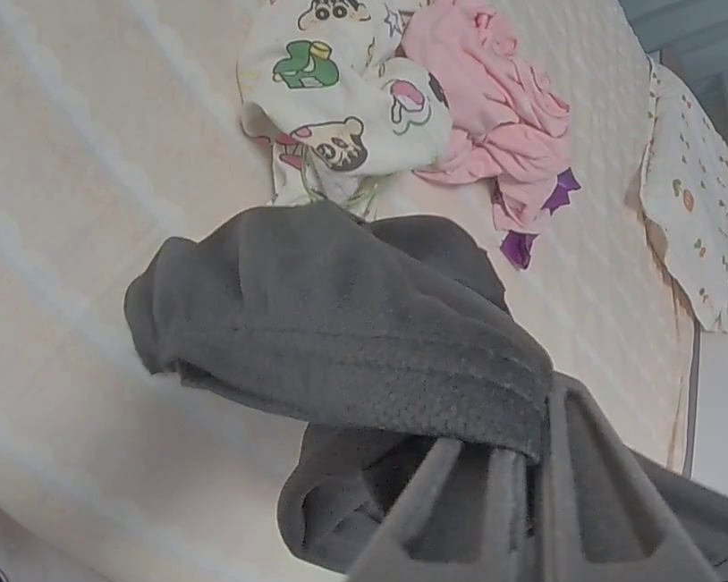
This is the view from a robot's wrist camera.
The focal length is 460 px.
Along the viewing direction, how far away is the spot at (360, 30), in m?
0.301 m, roughly.
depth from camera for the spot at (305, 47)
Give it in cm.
Its depth is about 28.1 cm.
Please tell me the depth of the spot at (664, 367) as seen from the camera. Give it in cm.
Somewhere near 80.0 cm.
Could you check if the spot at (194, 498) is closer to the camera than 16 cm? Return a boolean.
false
